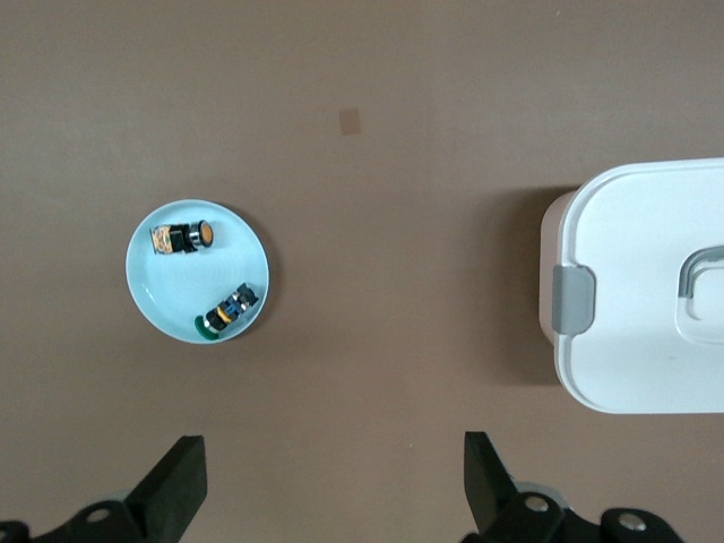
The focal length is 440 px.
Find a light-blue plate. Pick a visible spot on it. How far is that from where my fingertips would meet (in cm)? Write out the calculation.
Where the fingertips would meet: at (338, 442), depth ≈ 16.4 cm
Light-blue plate: at (177, 287), depth ≈ 57.4 cm
Forward = object depth - fingertip depth = 57.4 - 16.4 = 41.0 cm
Right of the fingertips ≈ -23.7 cm
Down from the fingertips ≈ -4.7 cm
Straight-line distance = sqrt(forward^2 + right^2 + down^2) = sqrt(41.0^2 + (-23.7)^2 + (-4.7)^2) = 47.6 cm
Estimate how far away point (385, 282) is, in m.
0.560
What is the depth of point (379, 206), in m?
0.543
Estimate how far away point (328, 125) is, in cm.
52.7
